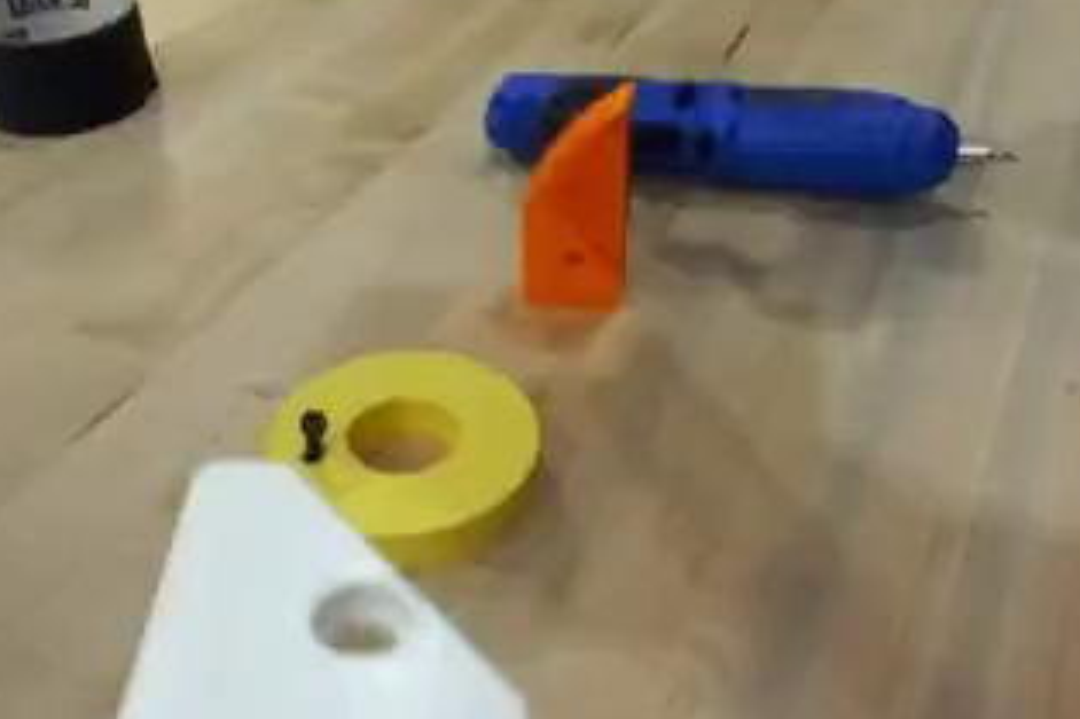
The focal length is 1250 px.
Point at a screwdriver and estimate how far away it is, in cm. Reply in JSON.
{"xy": [823, 142], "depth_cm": 53.1}
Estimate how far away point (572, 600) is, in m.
0.37
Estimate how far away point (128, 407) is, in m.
0.45
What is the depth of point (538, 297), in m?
0.49
